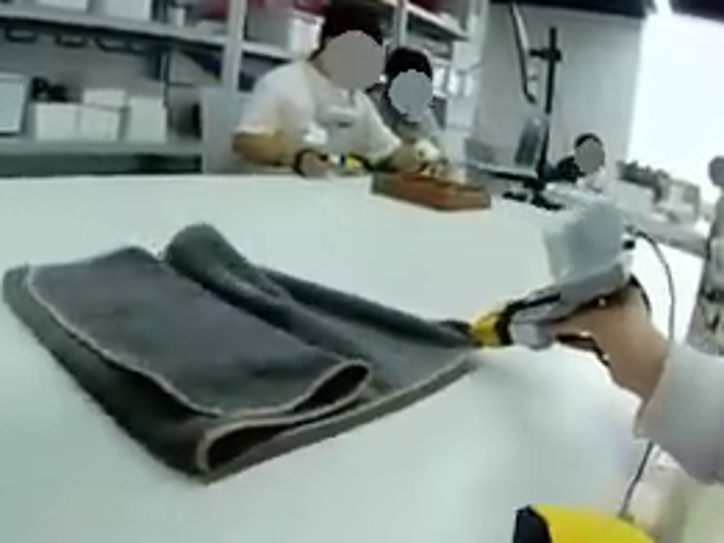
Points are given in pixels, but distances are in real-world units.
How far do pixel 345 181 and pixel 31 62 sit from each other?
183.6 cm

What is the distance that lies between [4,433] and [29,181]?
3.032 ft

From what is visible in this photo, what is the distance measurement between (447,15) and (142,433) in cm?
552.0

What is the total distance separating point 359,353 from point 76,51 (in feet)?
9.396

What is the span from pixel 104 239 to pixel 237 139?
1190 millimetres

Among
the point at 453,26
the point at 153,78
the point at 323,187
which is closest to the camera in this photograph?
the point at 323,187

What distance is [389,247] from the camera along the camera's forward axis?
1.013 m

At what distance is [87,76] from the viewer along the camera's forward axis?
2760 millimetres

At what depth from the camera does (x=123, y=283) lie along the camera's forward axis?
506 millimetres

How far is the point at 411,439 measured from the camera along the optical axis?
1.355 feet

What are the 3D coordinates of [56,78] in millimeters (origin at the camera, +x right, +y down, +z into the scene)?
(-1522, -1017, 2612)

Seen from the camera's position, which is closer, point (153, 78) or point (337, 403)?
point (337, 403)

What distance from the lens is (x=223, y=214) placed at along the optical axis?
1.032m

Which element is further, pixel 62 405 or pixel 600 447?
pixel 600 447

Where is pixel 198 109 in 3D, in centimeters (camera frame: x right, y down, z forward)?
(-89.6, -92.4, 314.2)

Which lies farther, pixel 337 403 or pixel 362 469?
pixel 337 403

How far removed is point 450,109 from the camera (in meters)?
5.188

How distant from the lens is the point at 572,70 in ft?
20.583

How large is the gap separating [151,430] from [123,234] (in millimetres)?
524

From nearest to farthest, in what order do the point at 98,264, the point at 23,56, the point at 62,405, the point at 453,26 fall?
the point at 62,405 → the point at 98,264 → the point at 23,56 → the point at 453,26

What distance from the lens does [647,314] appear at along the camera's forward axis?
0.462m

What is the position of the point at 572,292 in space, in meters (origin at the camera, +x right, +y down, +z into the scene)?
(0.184, 0.018, 0.482)

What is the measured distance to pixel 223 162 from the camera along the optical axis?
81.80 inches
